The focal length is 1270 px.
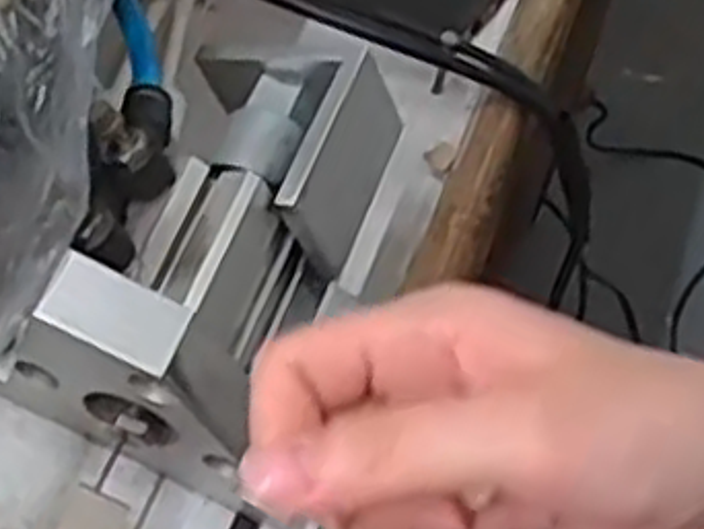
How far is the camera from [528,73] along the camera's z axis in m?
0.489

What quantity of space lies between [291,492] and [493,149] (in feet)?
0.787

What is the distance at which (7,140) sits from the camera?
0.287 metres

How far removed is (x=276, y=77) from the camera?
39.4 centimetres

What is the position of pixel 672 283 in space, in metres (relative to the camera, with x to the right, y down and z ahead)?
(0.324, 0.019, 1.308)

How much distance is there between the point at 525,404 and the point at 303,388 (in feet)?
0.172

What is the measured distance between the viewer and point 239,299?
347 mm

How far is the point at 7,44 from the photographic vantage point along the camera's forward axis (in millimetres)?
292

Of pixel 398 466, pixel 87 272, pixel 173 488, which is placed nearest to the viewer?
pixel 398 466

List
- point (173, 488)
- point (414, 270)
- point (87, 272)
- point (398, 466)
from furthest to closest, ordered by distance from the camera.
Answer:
point (414, 270) > point (173, 488) > point (87, 272) > point (398, 466)

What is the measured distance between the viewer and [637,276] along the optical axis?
1.298 m

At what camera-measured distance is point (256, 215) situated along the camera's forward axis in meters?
0.351

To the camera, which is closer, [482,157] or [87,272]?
[87,272]

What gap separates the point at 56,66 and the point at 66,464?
12.2 centimetres

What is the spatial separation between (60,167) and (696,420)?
162 mm

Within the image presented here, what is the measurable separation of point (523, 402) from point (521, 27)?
0.278 metres

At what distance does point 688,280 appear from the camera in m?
1.308

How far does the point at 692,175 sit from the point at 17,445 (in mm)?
1131

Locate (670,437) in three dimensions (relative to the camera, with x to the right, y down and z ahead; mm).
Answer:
(66, 36, 266)

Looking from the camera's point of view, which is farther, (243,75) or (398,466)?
(243,75)

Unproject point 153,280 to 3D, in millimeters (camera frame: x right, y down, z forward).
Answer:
(-52, 4, 333)

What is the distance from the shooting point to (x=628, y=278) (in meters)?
1.301
